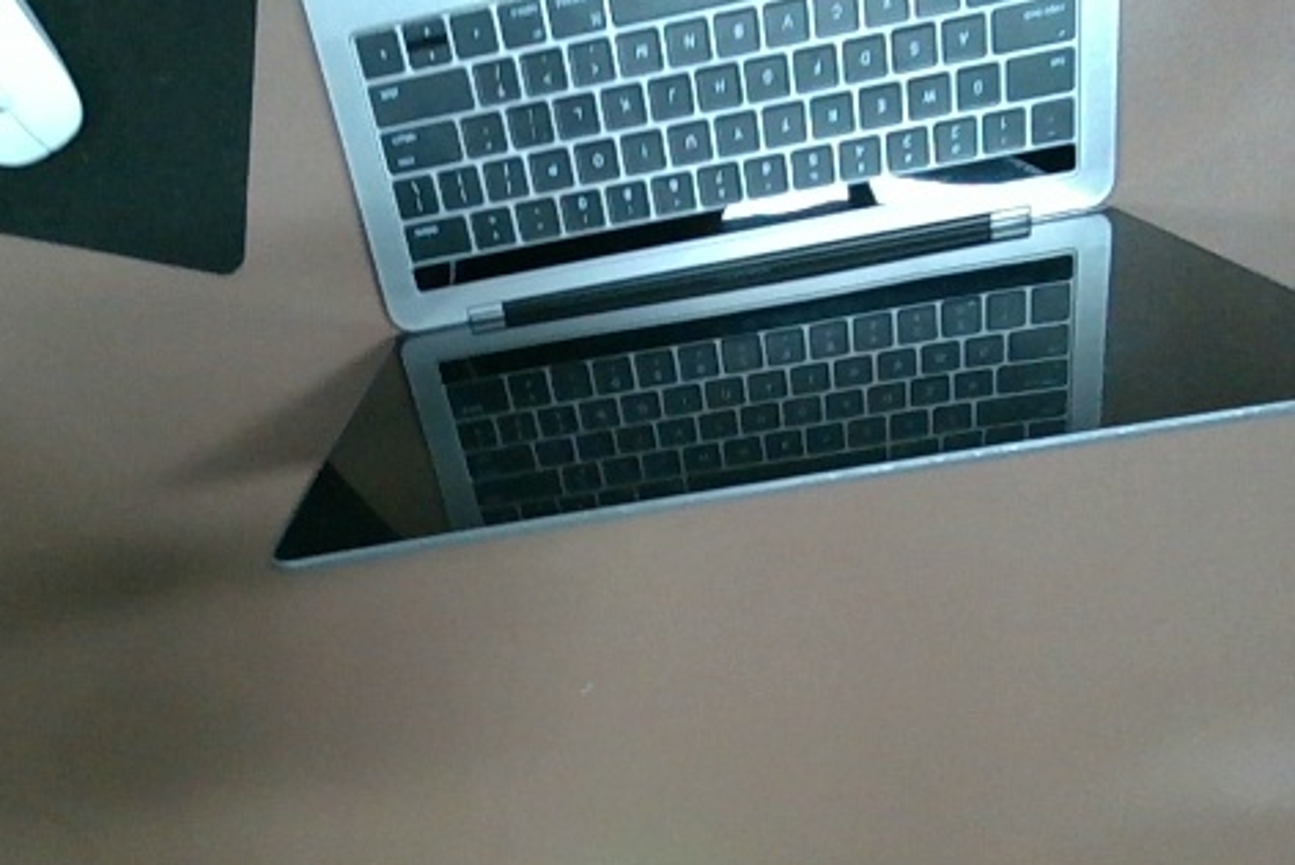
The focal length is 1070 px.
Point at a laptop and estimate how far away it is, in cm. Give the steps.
Pixel: (657, 94)
Edge pixels: (355, 186), (1109, 186)
Size in pixels = 1109 − 355 = 754 px
Actual size ≈ 30.6 cm
Distance from the camera = focal length × actual size ÷ size in pixels = 1070 × 30.6 ÷ 754 = 43.4 cm
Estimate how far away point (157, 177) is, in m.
0.441
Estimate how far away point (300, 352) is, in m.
0.474
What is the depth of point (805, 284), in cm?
43.1
